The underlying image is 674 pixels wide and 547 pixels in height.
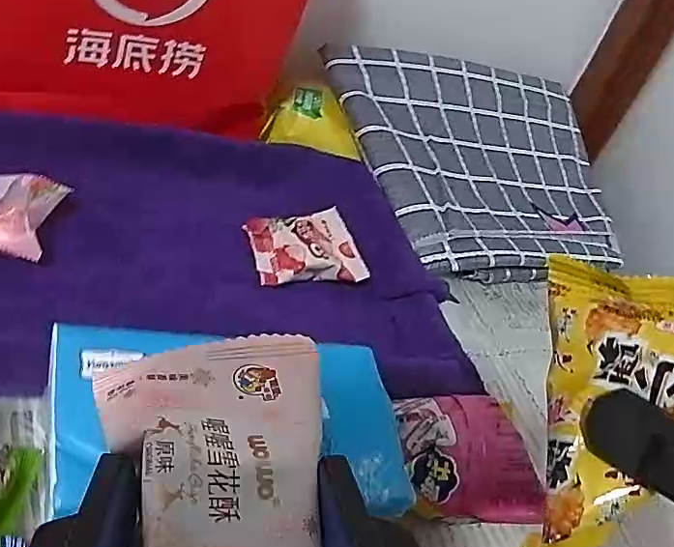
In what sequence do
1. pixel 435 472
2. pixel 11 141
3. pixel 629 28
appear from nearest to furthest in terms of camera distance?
pixel 435 472 < pixel 11 141 < pixel 629 28

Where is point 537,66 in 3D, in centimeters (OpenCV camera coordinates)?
(25.0, -25.0, 66.6)

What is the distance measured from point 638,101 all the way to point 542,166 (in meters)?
0.211

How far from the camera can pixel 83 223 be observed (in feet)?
1.159

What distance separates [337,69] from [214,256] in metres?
0.226

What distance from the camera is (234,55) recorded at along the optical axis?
0.395 metres

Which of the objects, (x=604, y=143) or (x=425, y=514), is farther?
(x=604, y=143)

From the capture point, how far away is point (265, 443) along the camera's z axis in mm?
112

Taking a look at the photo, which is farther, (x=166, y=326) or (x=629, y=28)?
(x=629, y=28)

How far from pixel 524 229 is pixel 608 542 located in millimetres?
285

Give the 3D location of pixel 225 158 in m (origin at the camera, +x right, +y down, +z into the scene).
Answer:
(-0.081, -0.086, 0.432)

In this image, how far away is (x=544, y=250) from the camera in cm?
52.6

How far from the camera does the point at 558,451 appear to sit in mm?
150

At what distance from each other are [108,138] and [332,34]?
25.7 cm

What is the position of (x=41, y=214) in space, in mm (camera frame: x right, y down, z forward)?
(-172, -38, 318)

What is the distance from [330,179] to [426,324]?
150 millimetres

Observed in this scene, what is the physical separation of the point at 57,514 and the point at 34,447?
7.5cm

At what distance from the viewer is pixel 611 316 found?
0.150m

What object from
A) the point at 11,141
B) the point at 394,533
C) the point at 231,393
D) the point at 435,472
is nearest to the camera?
the point at 394,533

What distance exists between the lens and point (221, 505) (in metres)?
0.100

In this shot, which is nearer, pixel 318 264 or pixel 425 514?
pixel 425 514

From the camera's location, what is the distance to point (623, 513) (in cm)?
13.9

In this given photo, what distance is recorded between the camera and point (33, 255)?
296mm
